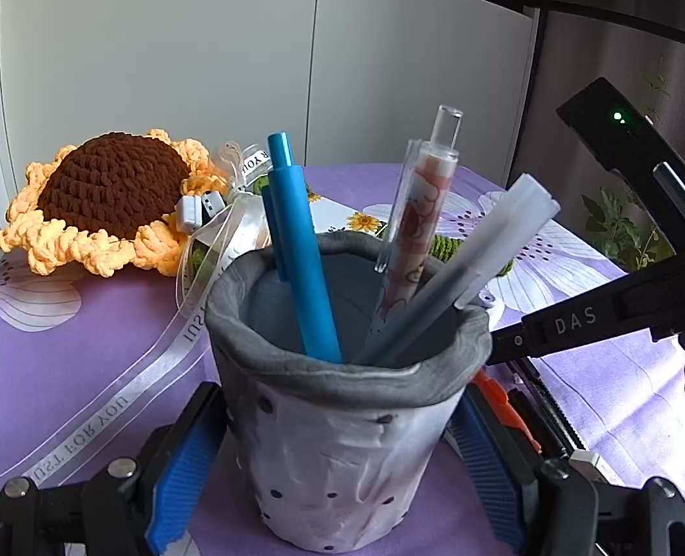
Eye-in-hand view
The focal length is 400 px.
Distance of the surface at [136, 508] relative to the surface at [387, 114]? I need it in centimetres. Around 74.1 centimetres, point to point.
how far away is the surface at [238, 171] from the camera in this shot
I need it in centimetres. It's 30.2 centimetres away.
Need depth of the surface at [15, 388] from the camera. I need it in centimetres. 16.0 centimetres, roughly.
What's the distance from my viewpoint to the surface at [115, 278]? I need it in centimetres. Around 25.6 centimetres.
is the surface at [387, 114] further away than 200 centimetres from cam no
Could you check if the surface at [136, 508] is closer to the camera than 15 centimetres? yes
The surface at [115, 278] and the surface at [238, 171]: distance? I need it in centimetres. Around 12.8 centimetres, point to point.
